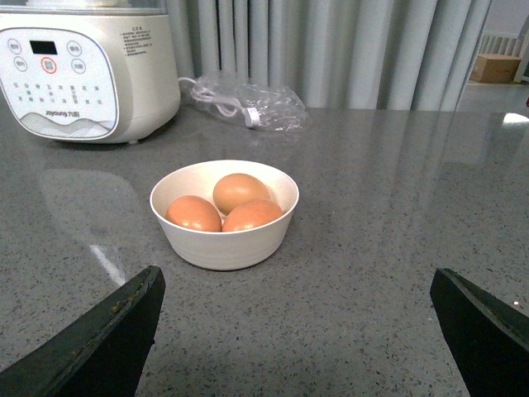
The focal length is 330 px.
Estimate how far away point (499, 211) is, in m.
0.336
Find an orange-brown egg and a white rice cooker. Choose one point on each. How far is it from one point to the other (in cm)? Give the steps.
Orange-brown egg: at (193, 212), depth ~ 24.8 cm
White rice cooker: at (88, 66), depth ~ 38.1 cm
Gap in the image plane ~ 22.6 cm
Depth gap = 38.1 - 24.8 = 13.3 cm
Total distance = sqrt(gap in the image plane**2 + depth gap**2) = sqrt(22.6**2 + 13.3**2) = 26.2 cm
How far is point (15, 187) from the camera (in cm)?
36.3
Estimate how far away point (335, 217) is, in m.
0.321
